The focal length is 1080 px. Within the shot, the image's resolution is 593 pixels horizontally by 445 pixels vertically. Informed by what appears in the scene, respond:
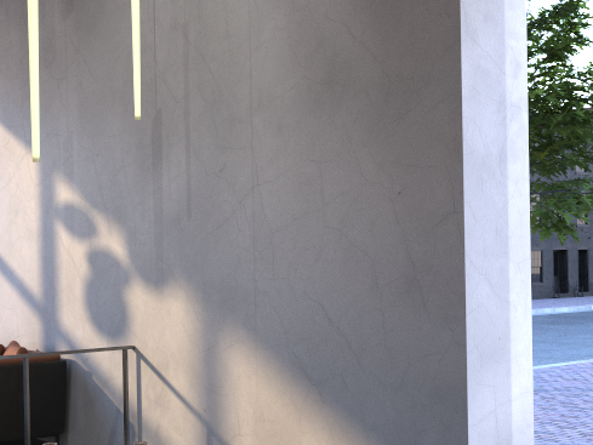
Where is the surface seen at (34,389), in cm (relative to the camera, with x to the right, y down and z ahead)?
(-198, 126, 797)

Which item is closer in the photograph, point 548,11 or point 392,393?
point 392,393

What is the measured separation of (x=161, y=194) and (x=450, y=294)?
103 inches

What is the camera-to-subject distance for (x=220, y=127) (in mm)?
6723

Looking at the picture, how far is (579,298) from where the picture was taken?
4306 cm

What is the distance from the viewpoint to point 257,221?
6434 millimetres

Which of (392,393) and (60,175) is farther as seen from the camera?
(60,175)

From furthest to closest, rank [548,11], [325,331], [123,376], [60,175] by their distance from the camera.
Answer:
1. [548,11]
2. [60,175]
3. [123,376]
4. [325,331]

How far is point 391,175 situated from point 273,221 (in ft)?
3.23

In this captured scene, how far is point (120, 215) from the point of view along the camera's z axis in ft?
25.0

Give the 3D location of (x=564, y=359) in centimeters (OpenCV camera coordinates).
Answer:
(520, 268, 2127)

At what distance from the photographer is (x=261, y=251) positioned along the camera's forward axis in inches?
252

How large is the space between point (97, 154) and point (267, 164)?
6.56 ft

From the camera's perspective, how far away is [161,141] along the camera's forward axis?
722 centimetres

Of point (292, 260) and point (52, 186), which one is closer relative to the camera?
point (292, 260)

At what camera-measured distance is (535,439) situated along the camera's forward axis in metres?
11.8

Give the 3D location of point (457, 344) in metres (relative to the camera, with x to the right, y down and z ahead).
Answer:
(0.78, 0.59, 5.25)

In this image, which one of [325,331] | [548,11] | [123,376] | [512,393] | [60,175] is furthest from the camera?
[548,11]

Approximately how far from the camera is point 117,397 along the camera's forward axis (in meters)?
7.68

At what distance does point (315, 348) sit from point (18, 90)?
13.6 feet

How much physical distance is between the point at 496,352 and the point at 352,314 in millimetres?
834

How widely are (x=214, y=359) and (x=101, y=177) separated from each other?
1848mm

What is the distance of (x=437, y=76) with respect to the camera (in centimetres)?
536
